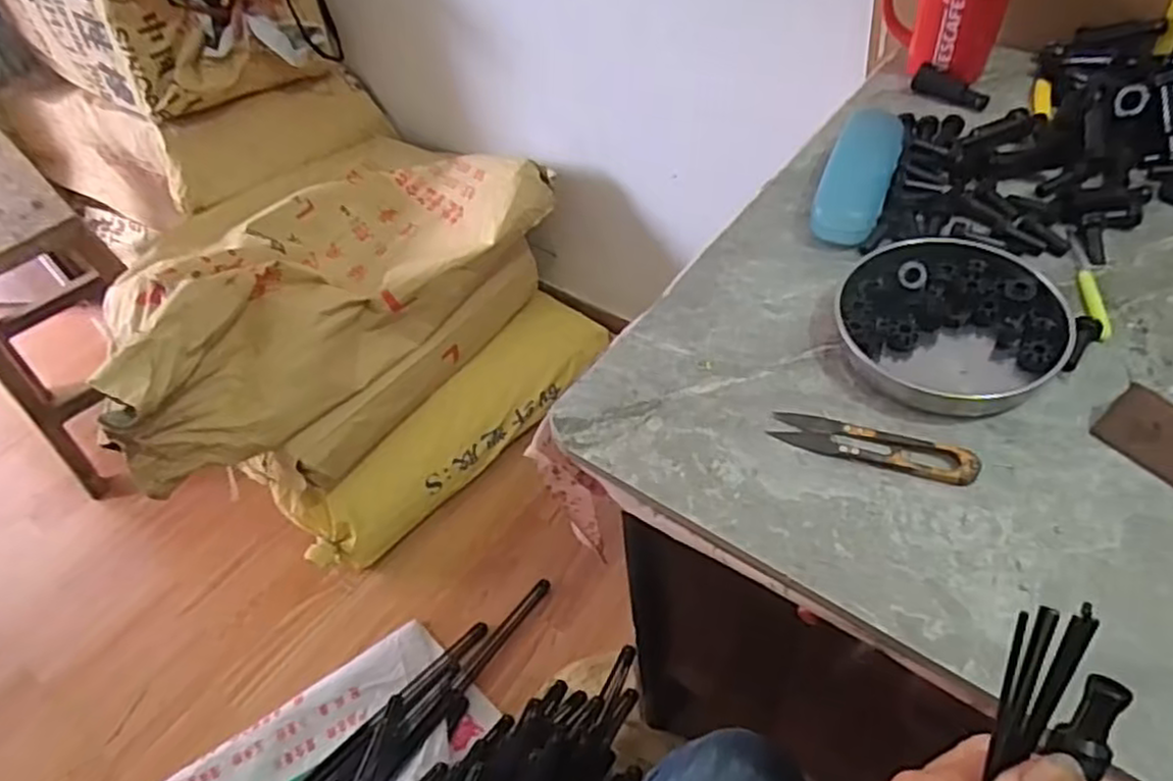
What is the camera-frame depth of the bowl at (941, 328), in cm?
49.1
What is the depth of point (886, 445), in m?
0.446
